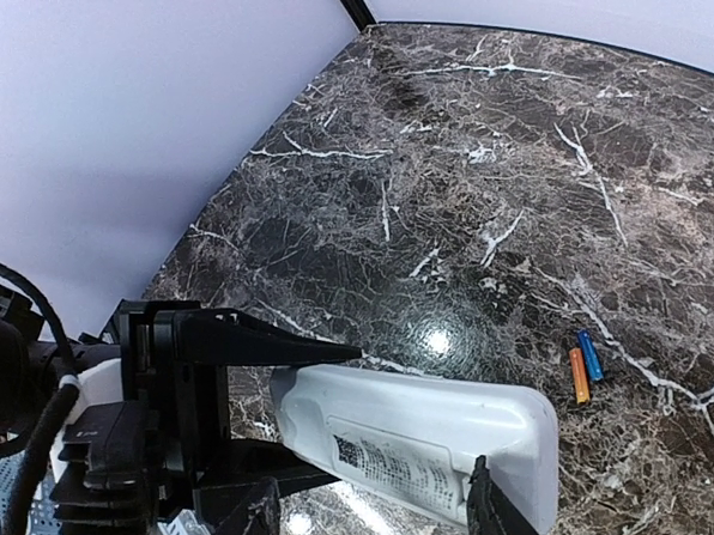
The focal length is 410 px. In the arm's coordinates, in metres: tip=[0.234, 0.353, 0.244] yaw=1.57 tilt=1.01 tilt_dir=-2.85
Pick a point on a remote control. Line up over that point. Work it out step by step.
Remote control: at (419, 437)
Where the gripper would land: (413, 495)
Gap right in the picture ≈ 0.006 m
Gap up in the picture ≈ 0.018 m
Picture right, in the arm's axes = (cos(yaw), sin(yaw)) = (cos(1.57), sin(1.57)) = (0.001, 1.000)
Picture up, in the arm's axes = (-sin(yaw), cos(yaw)) = (-1.000, 0.001)
Move = gap right × picture right + gap up × picture up = 0.006 × (0.001, 1.000) + 0.018 × (-1.000, 0.001) = (-0.018, 0.006) m
Target = tip + move = (0.234, 0.353) + (-0.018, 0.006) = (0.216, 0.359) m
Distance to move = √((-0.018)² + 0.006²) = 0.019 m
Already lined up (within 0.02 m)? 0.019 < 0.02, so yes
